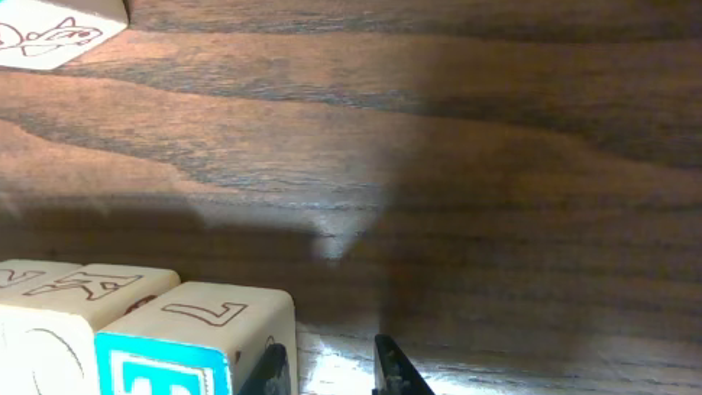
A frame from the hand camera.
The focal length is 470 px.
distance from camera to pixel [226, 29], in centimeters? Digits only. 10.1
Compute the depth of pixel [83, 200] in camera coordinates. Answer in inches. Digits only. 4.7
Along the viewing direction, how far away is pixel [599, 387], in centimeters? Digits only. 9.3
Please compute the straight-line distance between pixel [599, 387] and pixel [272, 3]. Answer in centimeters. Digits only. 10.0
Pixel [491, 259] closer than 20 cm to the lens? Yes
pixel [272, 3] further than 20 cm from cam No
